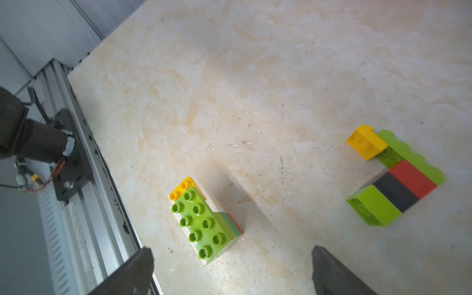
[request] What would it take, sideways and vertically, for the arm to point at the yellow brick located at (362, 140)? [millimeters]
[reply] 138 right, then 23 up
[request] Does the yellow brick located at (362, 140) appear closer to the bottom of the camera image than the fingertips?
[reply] no
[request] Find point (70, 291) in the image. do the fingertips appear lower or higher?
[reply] higher
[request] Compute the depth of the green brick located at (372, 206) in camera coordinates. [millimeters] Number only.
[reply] 153
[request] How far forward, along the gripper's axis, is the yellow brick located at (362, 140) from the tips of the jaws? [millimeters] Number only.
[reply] 104
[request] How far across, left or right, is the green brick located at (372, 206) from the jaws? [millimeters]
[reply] 129 right
